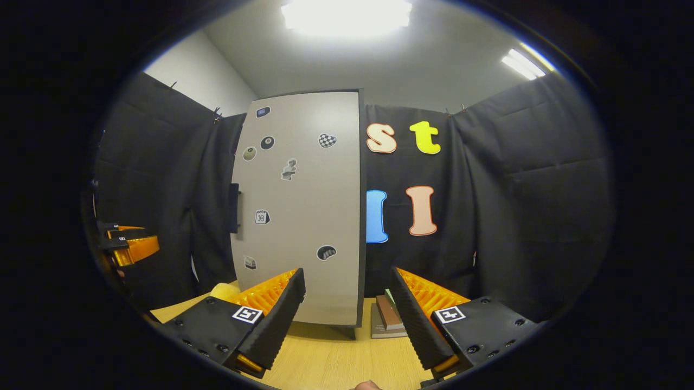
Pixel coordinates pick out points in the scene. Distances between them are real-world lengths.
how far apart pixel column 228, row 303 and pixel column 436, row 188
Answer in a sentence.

In the real scene, pixel column 228, row 303 and pixel column 436, row 188 are separated by 85.1 centimetres, point to point.

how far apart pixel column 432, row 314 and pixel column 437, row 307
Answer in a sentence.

In the real scene, pixel column 432, row 314 and pixel column 437, row 307 are separated by 1.3 centimetres, point to point.

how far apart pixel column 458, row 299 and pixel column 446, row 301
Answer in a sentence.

In the real scene, pixel column 458, row 299 and pixel column 446, row 301 are separated by 0.9 centimetres, point to point.

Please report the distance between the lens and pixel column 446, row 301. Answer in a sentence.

The camera depth at pixel column 446, row 301 is 7.5 centimetres.

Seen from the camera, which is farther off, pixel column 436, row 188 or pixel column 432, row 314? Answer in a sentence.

Of pixel column 436, row 188 and pixel column 432, row 314, the one with the larger depth is pixel column 436, row 188.

